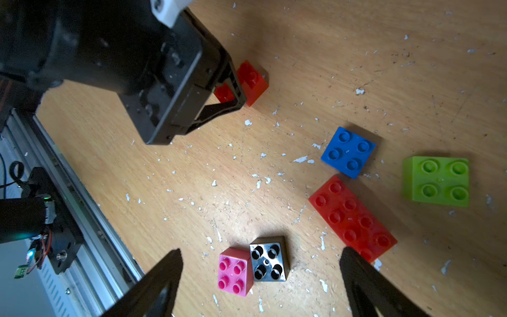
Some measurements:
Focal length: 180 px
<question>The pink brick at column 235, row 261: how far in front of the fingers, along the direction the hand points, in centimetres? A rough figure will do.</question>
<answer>About 5 centimetres</answer>
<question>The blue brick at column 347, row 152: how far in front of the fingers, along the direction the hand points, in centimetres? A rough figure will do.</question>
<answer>About 7 centimetres</answer>
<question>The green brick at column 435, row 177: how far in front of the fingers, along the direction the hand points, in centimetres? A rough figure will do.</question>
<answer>About 5 centimetres</answer>
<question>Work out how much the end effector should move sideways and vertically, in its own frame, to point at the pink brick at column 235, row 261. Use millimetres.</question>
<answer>Left by 21 millimetres, then down by 76 millimetres</answer>
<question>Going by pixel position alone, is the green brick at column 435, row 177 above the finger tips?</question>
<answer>Yes</answer>
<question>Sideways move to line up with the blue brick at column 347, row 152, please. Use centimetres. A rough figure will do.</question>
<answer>Right by 8 centimetres</answer>
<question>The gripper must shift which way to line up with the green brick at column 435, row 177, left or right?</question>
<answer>Right</answer>
